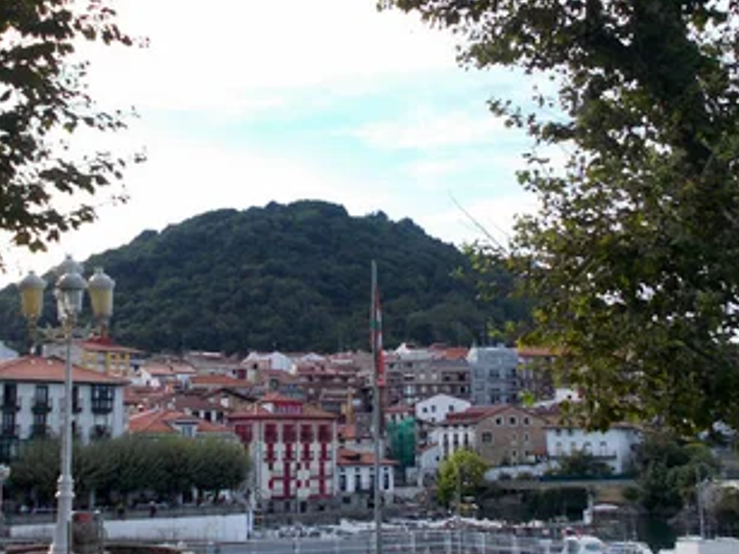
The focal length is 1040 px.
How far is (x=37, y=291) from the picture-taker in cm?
1540

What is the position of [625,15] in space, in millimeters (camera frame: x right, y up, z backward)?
(2433, 2501, -10016)

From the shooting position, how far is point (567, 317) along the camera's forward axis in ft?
32.2

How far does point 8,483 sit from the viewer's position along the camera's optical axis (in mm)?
61939

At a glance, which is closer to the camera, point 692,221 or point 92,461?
point 692,221

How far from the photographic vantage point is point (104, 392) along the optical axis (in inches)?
3013

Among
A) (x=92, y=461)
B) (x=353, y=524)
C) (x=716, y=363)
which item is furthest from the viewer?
(x=353, y=524)

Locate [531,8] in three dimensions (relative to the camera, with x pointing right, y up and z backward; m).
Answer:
(1.63, 2.72, -10.53)

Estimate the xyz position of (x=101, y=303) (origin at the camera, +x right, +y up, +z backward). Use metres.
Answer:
(-4.28, -0.42, -16.47)

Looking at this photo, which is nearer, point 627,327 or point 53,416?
point 627,327

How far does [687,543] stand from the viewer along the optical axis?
33.1 metres

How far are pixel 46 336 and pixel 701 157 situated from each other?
38.0ft

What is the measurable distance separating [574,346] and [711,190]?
1908 millimetres

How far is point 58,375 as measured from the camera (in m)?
73.4

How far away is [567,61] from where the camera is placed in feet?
34.4

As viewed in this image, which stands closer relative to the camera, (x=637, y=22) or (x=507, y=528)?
(x=637, y=22)

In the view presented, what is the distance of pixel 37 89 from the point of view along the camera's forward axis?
9226mm

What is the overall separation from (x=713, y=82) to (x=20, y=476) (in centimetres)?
5796

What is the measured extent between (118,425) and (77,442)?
11.2m

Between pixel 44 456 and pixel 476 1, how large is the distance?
55.5 m

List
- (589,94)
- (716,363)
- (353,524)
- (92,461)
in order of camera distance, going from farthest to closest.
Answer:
(353,524), (92,461), (589,94), (716,363)

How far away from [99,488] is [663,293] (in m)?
58.0

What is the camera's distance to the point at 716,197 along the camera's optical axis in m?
8.79
